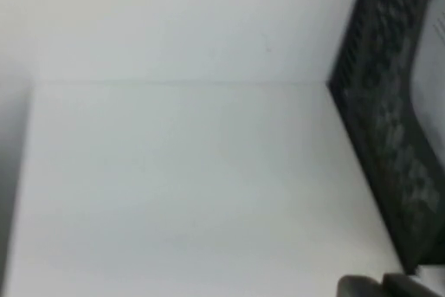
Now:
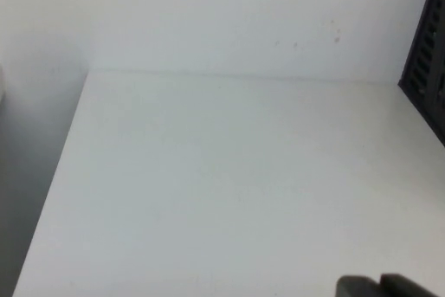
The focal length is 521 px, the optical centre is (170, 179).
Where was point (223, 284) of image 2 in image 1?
out of view
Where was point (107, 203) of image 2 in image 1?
[65, 261]
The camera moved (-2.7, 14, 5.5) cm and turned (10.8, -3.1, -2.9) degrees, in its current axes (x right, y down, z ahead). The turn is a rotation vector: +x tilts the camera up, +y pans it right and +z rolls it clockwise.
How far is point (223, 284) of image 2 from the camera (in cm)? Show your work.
Same point in image 1: out of view, so can't triangulate
Depth ≈ 34.3 cm
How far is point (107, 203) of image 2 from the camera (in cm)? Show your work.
Same point in image 1: (65, 261)
Lens distortion: small
Without the rotation = (65, 261) rotated by (-10.8, 3.1, 2.9) degrees = (83, 360)
Shift in y = 360 - 203 = 157 px
Pixels from centre = 360 - 179 = 181 px
Depth = (focal length × move down - pixels from centre × move ahead) / shift = (521 × 14 - 181 × 5.5) / 157 = (7294 - 995.5) / 157 = 6298.5 / 157 = 40.1 cm
